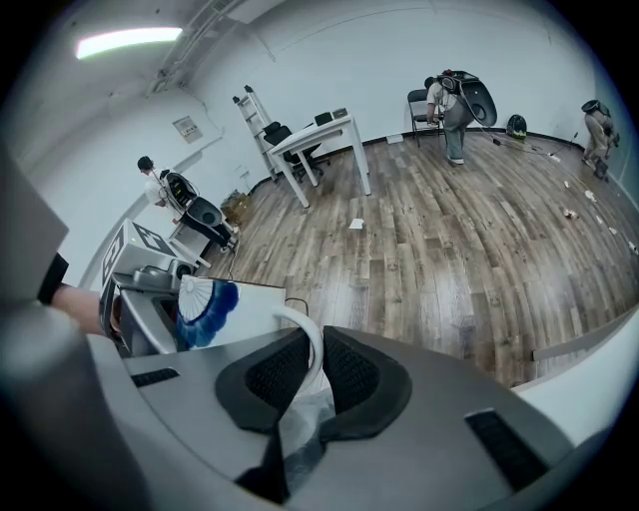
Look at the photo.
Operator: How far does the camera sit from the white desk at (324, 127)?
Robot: about 3.6ft
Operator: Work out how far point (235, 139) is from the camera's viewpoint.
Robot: about 8.6ft
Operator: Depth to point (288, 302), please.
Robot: about 3.6ft
